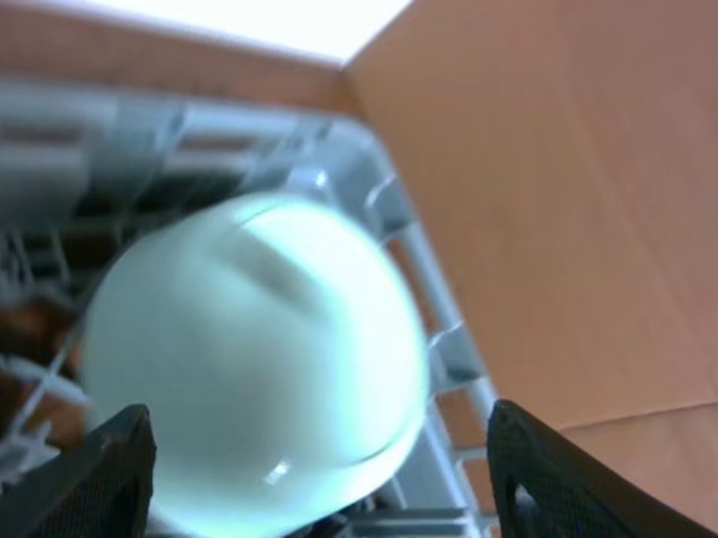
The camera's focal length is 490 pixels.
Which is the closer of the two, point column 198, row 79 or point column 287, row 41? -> Point column 198, row 79.
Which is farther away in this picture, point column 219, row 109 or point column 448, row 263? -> Point column 448, row 263.
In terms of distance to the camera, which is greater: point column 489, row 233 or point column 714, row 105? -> Point column 489, row 233.
